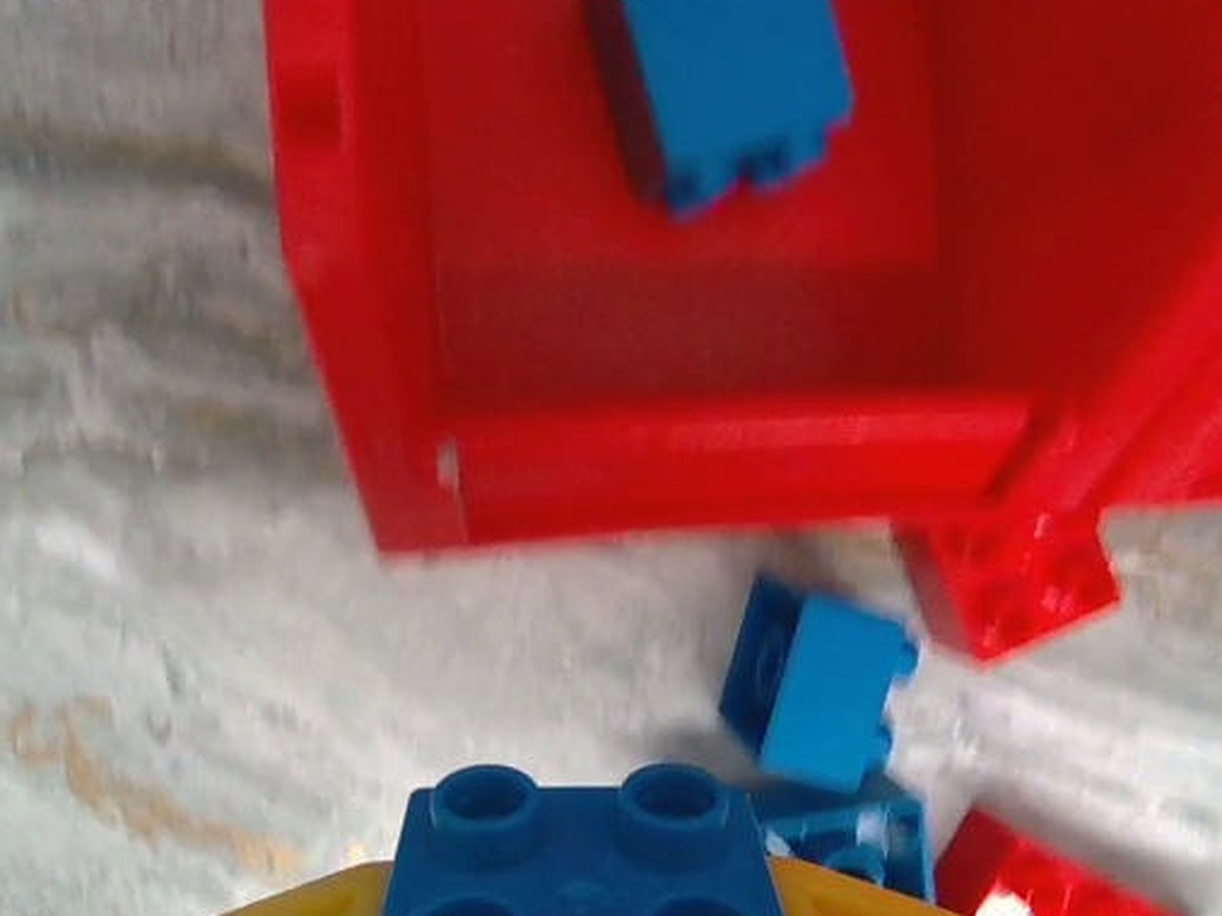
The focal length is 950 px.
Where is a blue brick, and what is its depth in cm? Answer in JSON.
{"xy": [818, 664], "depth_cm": 16.3}
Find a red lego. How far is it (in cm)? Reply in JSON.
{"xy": [999, 876], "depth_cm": 18.5}
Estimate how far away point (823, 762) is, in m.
0.165
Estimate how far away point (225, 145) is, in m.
0.175
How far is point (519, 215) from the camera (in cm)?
17.8
